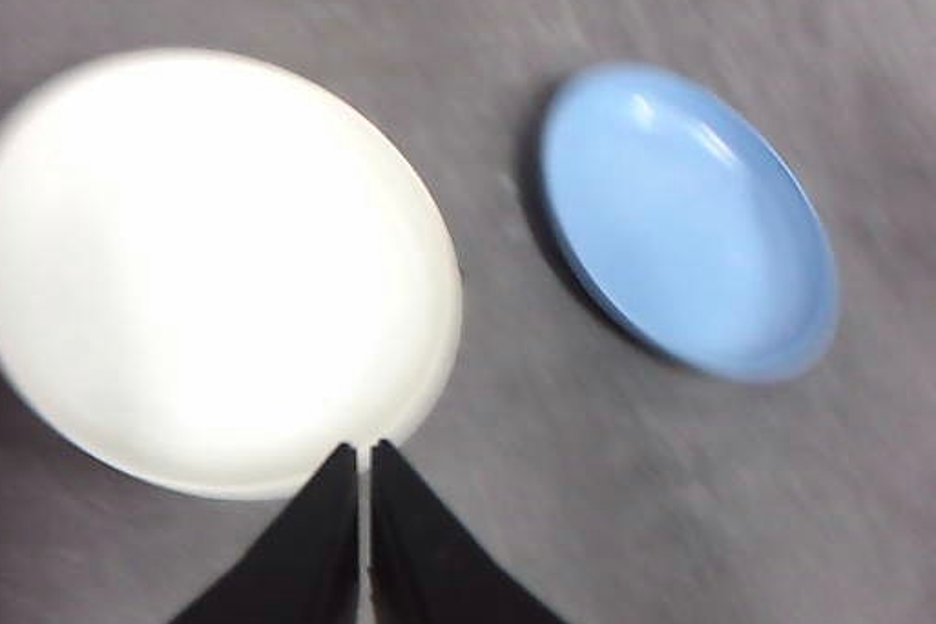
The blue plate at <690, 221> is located 42.6 cm from the end effector's fingertips.
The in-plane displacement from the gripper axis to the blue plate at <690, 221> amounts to 19.3 cm right and 7.8 cm down.
